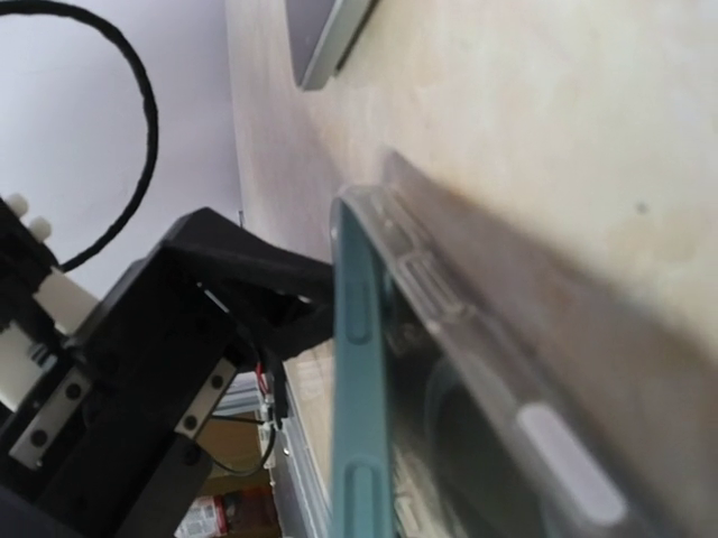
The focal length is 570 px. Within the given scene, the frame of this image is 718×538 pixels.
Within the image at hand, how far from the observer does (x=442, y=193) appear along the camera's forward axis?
4.24 inches

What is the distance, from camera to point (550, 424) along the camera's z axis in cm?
7.3

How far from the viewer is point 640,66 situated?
0.053 metres

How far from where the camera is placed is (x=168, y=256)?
202mm

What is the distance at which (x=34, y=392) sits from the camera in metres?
0.182

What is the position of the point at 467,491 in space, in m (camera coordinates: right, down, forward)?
(0.024, 0.046, 0.113)

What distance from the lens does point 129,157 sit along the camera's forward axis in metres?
0.655

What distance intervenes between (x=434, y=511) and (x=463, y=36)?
111 mm

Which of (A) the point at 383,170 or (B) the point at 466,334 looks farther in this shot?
(A) the point at 383,170

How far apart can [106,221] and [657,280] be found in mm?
720

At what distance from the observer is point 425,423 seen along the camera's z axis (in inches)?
5.14

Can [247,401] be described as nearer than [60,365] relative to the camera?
No

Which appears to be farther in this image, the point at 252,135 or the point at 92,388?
the point at 252,135

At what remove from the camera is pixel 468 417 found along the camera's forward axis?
0.106 meters

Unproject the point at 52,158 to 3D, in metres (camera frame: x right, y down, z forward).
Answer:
(-0.358, -0.131, 0.626)

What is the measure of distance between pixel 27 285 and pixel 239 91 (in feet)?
1.232

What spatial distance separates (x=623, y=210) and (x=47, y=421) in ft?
0.617
